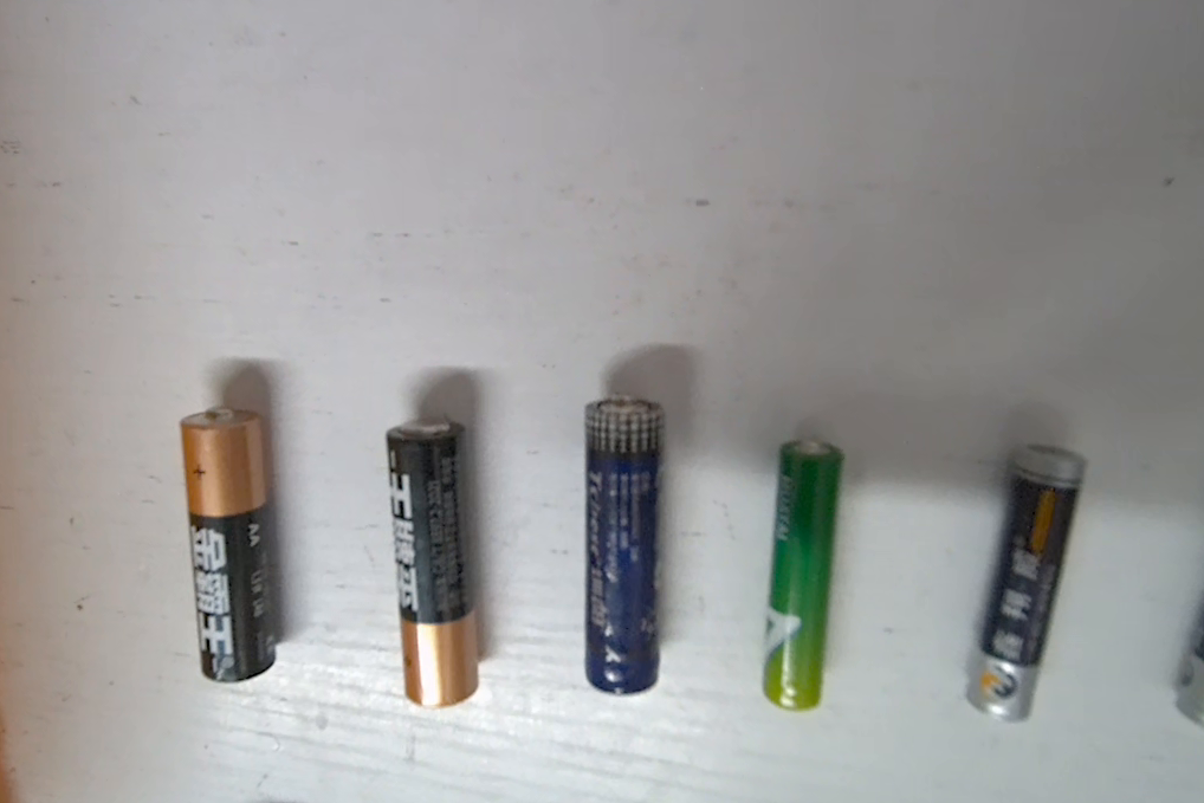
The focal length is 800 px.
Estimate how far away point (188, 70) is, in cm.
14.1
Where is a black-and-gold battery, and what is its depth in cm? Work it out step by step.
Position in the image: (226, 438)
Edges: (222, 408), (238, 680)
Size in the image = sqrt((238 - 222)**2 + (680 - 408)**2) = 272 px
Actual size ~ 4.8 cm
Depth = focal length * actual size / size in the image = 800 * 4.8 / 272 = 14.1 cm
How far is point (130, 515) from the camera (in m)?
0.16
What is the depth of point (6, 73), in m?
0.15
